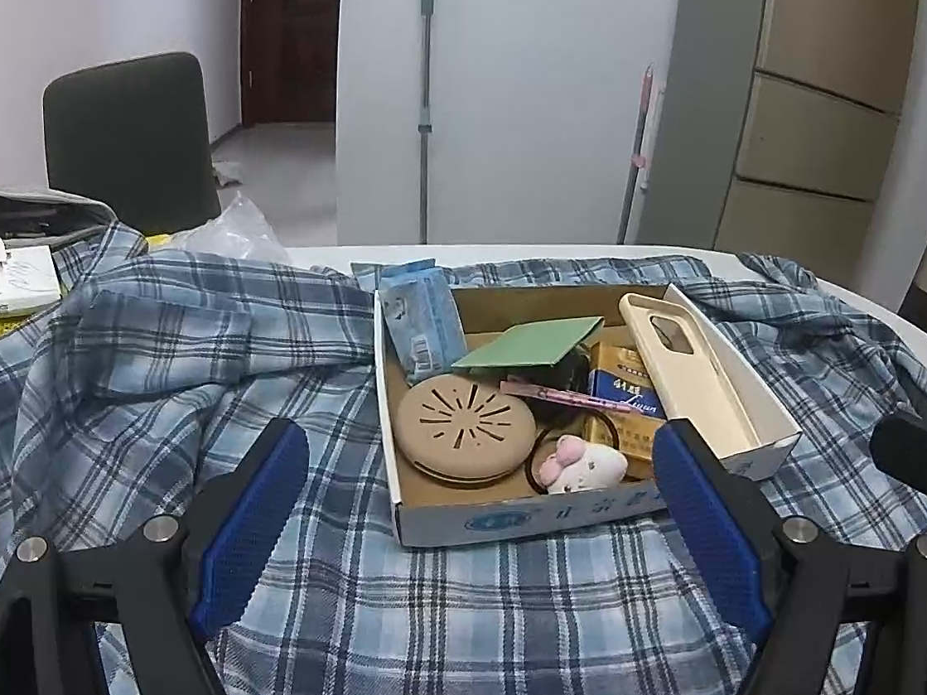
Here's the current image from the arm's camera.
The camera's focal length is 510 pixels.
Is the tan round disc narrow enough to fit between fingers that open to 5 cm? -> No
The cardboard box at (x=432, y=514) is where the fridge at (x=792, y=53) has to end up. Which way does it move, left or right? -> Left
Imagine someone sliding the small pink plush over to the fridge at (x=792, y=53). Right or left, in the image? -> Right
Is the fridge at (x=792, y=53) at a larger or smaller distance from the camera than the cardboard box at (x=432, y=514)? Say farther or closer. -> Farther
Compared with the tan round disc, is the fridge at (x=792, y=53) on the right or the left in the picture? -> Right
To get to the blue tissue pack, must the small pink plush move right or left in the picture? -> Left
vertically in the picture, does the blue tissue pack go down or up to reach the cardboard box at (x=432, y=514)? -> Down
